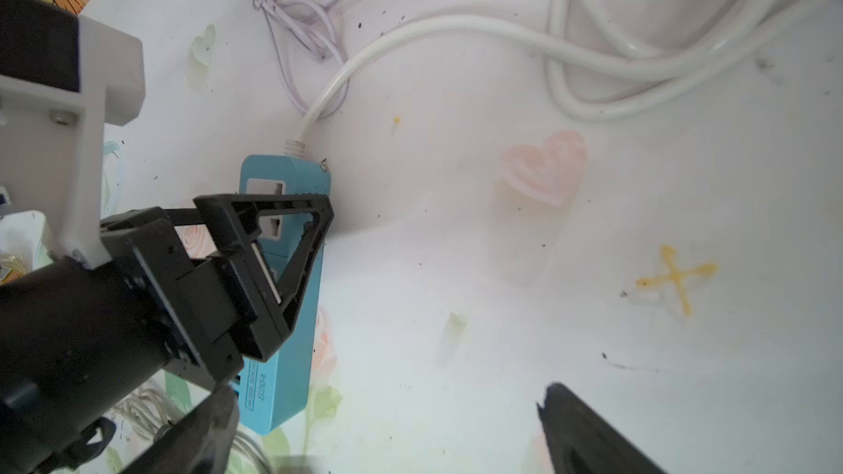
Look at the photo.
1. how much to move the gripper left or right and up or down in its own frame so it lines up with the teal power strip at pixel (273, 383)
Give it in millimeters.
It's 71mm left and 77mm down.
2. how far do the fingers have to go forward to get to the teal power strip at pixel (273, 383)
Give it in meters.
Looks like 0.062m.
